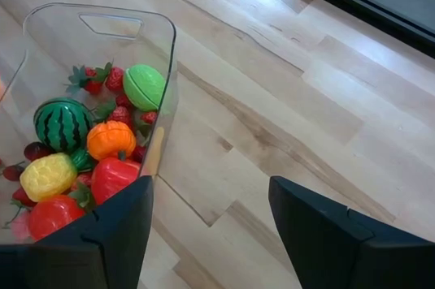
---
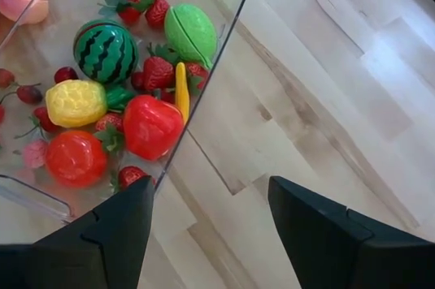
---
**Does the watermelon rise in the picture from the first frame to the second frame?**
Yes.

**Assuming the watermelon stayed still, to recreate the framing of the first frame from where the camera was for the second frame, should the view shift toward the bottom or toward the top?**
Toward the top.

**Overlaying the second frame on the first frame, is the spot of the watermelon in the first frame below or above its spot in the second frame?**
Below.

